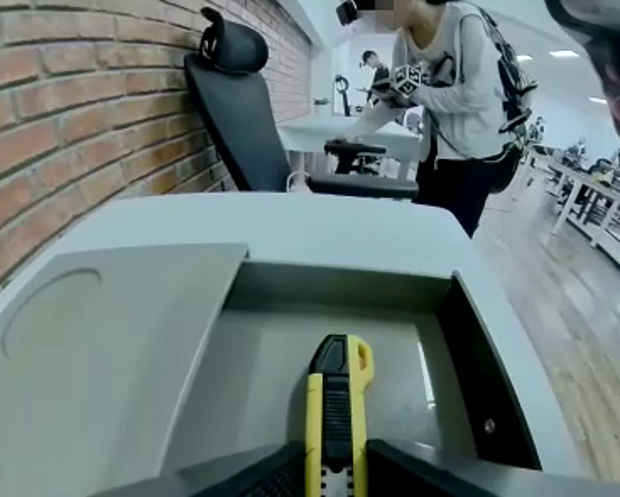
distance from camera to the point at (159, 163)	22.5 in
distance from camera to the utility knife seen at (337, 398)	3.8 in
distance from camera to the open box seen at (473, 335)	4.8 in
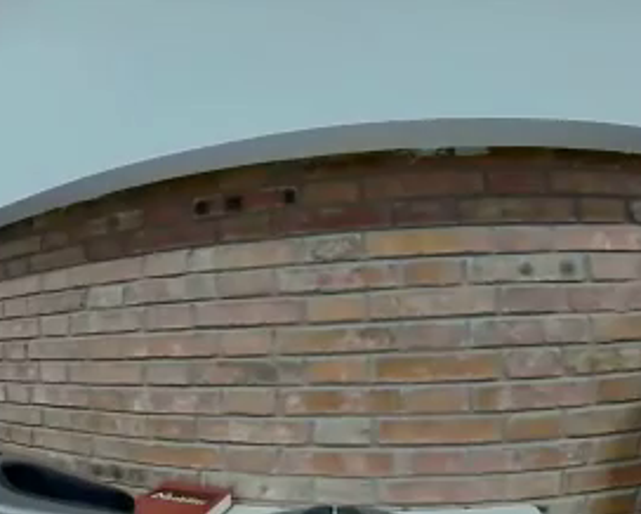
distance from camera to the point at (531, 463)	19.8 in
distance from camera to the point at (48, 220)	32.7 in
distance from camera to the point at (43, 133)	28.1 in
